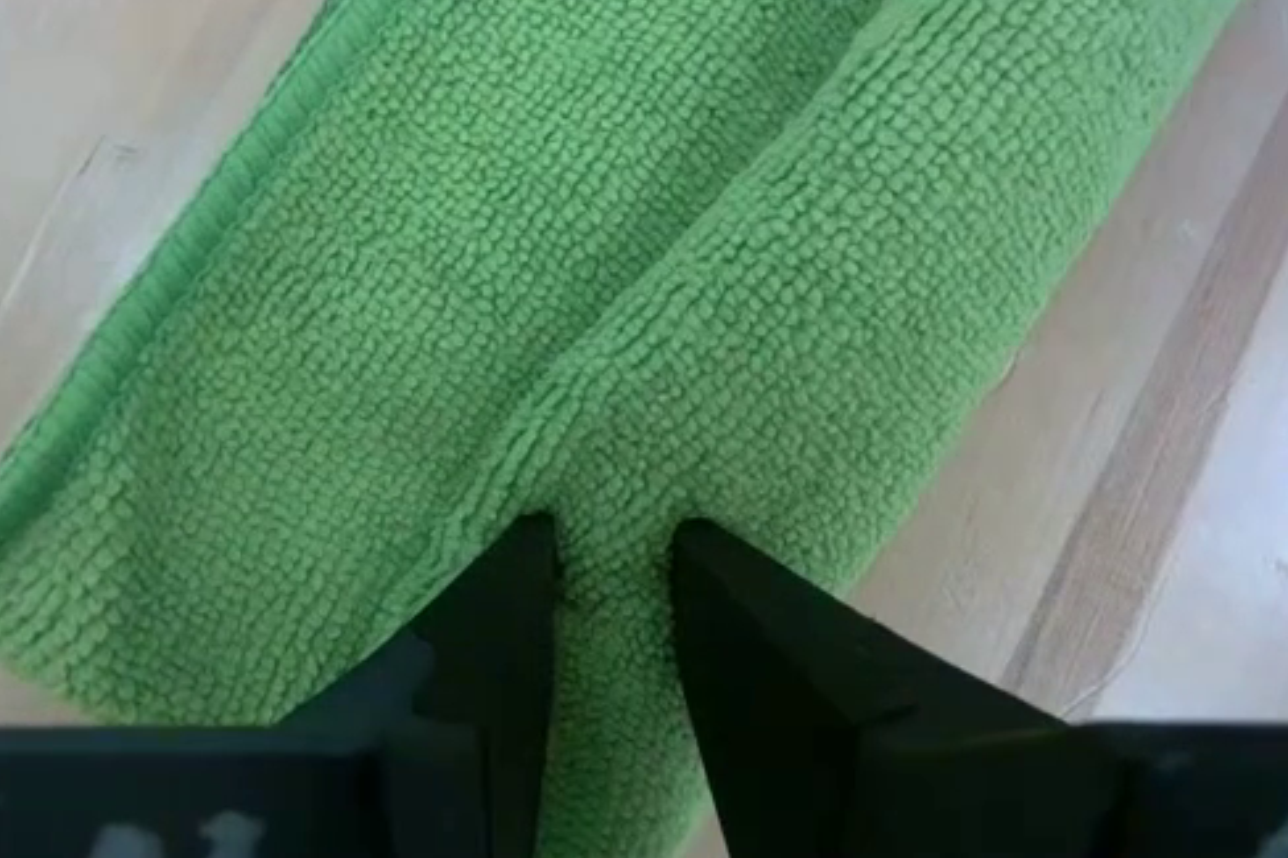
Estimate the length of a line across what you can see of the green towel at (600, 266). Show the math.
Real size: about 8.9 cm
Edges: (291, 55), (919, 484)
Size in the image = sqrt((919 - 291)^2 + (484 - 55)^2) = 761 px
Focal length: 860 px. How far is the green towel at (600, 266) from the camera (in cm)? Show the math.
Distance from the camera = focal length * real size / size in the image = 860 * 8.9 / 761 = 10.1 cm
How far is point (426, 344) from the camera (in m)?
0.10
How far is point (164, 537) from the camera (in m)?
0.10
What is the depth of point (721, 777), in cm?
8.5
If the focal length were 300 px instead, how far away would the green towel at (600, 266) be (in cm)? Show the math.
Distance from the camera = focal length * real size / size in the image = 300 * 8.9 / 761 = 3.5 cm
